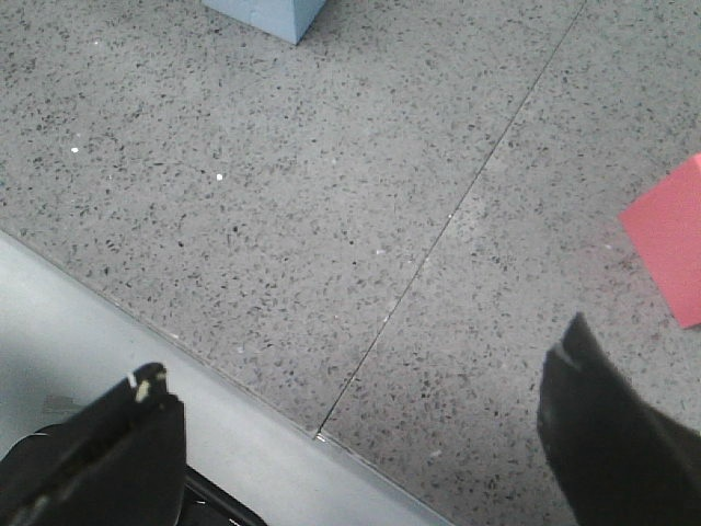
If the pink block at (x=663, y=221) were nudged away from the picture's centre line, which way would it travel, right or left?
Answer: right
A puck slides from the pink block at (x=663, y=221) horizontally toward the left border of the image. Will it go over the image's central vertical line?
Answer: yes
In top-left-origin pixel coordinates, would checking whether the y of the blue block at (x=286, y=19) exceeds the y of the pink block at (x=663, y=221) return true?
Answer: no
